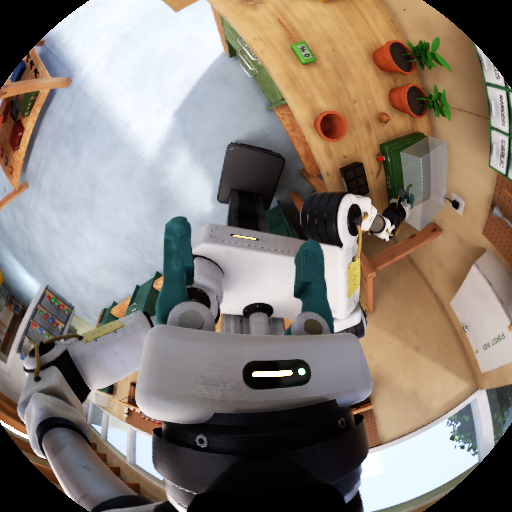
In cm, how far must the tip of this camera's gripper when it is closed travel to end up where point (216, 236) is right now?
25.8

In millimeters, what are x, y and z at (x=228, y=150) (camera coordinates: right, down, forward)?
(-178, -681, 1046)

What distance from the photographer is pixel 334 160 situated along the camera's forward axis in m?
0.544

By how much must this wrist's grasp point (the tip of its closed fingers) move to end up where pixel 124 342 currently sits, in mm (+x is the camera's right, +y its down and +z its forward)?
(-177, 131, 69)

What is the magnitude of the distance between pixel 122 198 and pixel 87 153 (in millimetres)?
627

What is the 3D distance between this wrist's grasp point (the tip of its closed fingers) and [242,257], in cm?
25.4

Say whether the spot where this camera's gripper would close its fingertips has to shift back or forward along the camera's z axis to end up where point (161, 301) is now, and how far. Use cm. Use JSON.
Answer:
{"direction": "back", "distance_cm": 5.8}

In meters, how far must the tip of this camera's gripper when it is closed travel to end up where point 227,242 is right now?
0.248

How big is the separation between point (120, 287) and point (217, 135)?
8.180 feet

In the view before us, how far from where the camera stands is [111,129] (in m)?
0.942

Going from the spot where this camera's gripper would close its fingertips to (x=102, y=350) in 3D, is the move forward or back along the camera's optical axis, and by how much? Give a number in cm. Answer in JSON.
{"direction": "forward", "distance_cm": 3.7}

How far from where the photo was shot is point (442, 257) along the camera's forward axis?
718mm

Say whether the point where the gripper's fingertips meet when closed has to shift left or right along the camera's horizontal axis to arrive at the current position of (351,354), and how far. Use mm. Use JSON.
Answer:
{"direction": "right", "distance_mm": 38}

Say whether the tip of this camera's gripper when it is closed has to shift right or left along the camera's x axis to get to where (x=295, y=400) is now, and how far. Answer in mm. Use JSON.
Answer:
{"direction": "right", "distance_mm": 16}

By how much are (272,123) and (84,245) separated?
2.588 metres

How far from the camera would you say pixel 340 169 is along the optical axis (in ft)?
1.807

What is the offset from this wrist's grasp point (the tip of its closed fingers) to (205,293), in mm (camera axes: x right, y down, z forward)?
(-83, 77, 192)

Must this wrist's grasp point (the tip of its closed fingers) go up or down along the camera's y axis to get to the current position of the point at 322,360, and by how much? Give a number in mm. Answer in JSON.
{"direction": "down", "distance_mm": 42}

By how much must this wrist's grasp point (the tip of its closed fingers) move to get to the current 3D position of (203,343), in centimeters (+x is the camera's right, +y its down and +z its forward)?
(-0.7, 3.3, -8.0)

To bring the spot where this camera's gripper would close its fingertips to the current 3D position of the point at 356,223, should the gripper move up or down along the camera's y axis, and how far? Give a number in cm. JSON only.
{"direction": "up", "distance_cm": 3.8}
